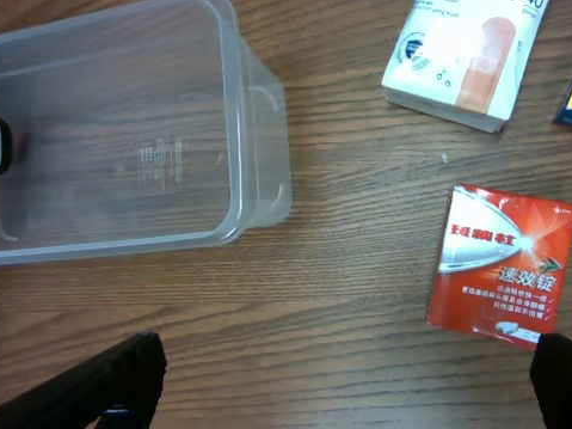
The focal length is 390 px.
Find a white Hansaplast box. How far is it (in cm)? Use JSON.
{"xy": [456, 68], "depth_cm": 22.7}
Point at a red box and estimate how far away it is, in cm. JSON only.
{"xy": [509, 231], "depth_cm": 22.5}
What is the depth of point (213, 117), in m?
0.30
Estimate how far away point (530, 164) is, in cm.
25.0
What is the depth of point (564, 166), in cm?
24.5
